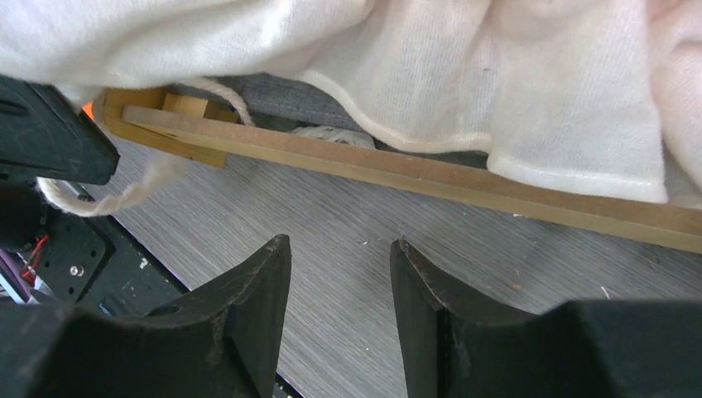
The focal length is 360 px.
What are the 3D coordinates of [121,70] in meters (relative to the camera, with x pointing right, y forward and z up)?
(-0.080, 0.125, 0.047)

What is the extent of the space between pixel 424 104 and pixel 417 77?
1.3cm

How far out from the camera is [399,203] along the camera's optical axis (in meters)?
0.250

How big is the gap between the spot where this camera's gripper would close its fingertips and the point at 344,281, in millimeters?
113

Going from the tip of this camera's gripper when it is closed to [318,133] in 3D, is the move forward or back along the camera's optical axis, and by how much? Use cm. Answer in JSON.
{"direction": "forward", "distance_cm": 5.3}

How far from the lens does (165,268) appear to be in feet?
0.999

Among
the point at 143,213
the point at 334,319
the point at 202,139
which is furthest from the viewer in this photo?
the point at 143,213

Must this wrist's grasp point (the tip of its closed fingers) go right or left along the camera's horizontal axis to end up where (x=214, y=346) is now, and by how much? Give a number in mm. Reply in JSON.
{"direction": "left", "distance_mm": 20}

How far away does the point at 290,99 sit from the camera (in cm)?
20.4

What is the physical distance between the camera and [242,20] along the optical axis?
0.127 metres

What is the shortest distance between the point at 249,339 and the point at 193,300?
1.6cm

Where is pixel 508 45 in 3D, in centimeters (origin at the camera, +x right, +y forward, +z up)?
(6.0, 13.1, 5.8)

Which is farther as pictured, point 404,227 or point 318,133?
point 404,227

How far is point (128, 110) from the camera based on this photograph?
20.1 cm

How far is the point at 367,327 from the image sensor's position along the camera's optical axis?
0.814 ft

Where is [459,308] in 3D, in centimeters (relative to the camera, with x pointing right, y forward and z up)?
(2.4, 7.5, -2.2)

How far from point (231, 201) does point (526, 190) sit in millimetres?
224

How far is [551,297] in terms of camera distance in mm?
218

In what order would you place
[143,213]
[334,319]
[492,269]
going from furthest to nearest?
[143,213], [334,319], [492,269]

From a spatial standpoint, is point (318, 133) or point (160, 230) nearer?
point (318, 133)

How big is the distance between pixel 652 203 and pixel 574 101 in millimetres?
46

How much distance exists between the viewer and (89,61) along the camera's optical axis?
0.117 m

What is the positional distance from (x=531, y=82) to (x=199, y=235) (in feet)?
0.862

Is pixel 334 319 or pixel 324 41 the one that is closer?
pixel 324 41

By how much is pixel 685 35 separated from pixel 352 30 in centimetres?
11.0

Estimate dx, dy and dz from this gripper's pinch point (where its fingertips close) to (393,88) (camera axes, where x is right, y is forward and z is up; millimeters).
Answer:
(23, 4, 67)

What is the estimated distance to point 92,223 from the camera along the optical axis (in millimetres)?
327
